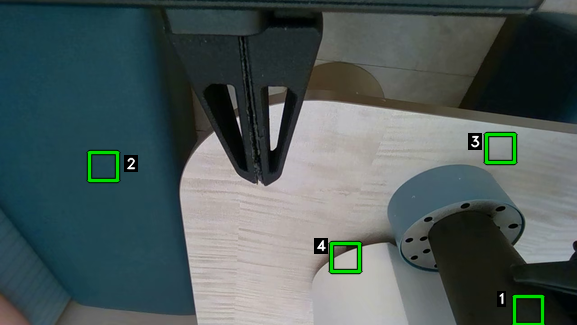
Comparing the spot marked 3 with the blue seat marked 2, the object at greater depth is the blue seat marked 2.
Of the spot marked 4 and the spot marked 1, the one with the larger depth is the spot marked 4.
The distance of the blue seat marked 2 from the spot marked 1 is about 80.2 cm.
